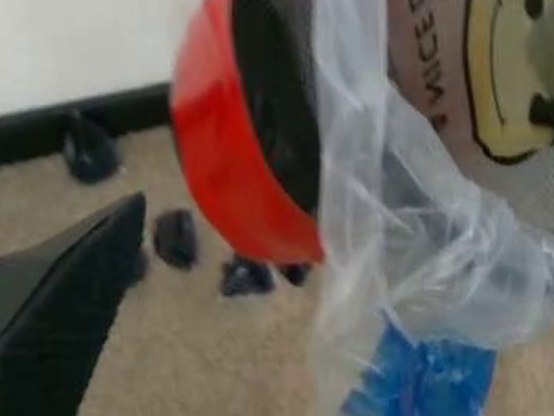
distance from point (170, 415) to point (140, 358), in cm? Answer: roughly 5.1 centimetres
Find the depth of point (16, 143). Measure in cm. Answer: roughly 55.1 centimetres
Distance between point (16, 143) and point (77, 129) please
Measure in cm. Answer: roughly 5.8 centimetres
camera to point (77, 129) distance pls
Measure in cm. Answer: roughly 56.8 centimetres
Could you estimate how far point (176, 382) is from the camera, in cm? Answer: roughly 50.4 centimetres
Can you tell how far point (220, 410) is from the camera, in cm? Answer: roughly 50.0 centimetres
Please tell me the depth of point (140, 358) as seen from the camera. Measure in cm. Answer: roughly 50.7 centimetres
